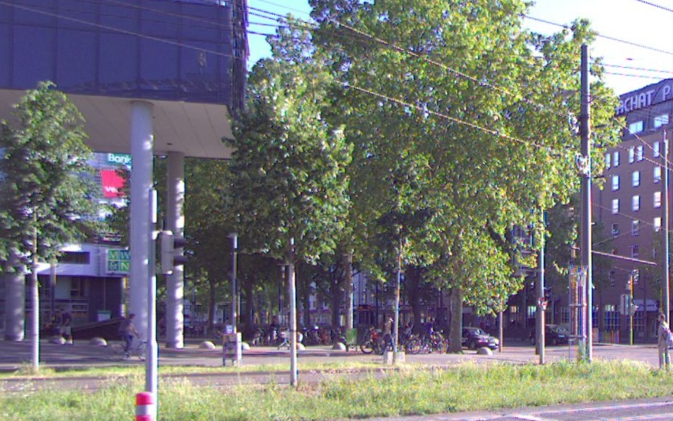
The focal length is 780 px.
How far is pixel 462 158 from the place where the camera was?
116ft

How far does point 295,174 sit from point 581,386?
24.7 feet

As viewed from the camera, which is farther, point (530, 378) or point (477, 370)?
point (477, 370)

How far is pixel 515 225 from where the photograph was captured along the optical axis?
40647 millimetres

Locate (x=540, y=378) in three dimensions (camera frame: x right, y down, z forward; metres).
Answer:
(4.89, 3.87, 17.97)

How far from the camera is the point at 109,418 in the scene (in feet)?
38.9

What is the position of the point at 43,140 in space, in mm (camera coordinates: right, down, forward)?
(-8091, -1781, 24477)

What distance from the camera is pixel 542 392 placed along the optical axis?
15153 millimetres

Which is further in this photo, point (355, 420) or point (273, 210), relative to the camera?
point (273, 210)

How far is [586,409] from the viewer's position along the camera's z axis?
42.1 feet

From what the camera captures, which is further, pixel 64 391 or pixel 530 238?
pixel 530 238

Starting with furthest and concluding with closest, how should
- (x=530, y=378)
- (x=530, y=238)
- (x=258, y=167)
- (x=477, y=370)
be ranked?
1. (x=530, y=238)
2. (x=477, y=370)
3. (x=530, y=378)
4. (x=258, y=167)

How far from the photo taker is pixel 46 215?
25342 millimetres

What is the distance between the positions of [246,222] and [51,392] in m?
4.90

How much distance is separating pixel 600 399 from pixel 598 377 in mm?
4138

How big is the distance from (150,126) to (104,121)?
1.96 meters

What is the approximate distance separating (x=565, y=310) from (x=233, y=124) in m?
11.6

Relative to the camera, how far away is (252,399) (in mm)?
13837

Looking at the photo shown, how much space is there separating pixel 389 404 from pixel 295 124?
5.91 meters

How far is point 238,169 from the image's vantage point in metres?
16.0

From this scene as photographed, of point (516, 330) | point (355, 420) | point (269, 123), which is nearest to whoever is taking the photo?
point (355, 420)

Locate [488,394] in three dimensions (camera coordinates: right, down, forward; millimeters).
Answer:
(2993, 3471, 14863)

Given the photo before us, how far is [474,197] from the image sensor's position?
4127 cm
